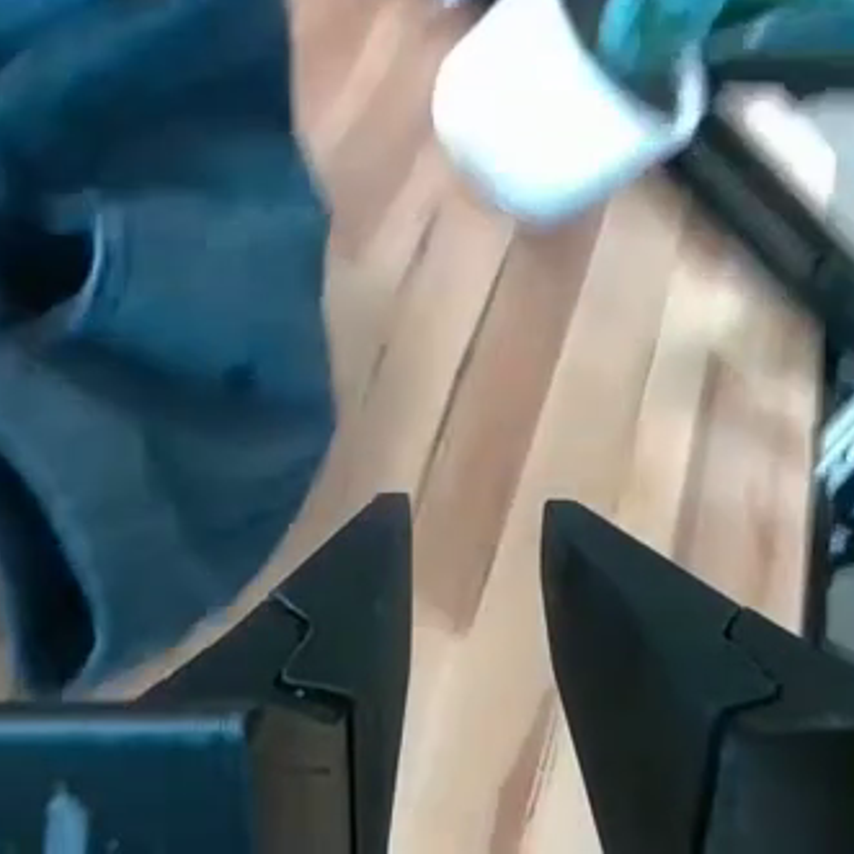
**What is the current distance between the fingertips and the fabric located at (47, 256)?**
Around 159 millimetres to the fabric located at (47, 256).

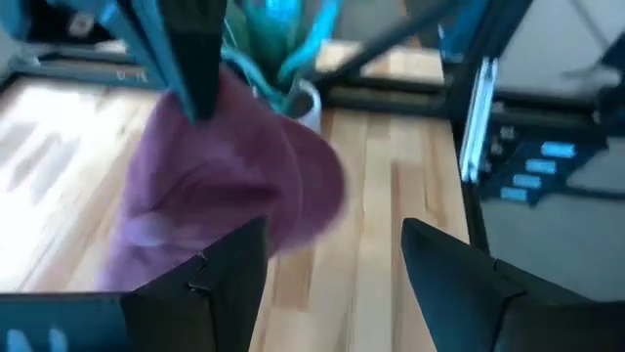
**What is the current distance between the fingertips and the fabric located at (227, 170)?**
Around 78 millimetres to the fabric located at (227, 170).

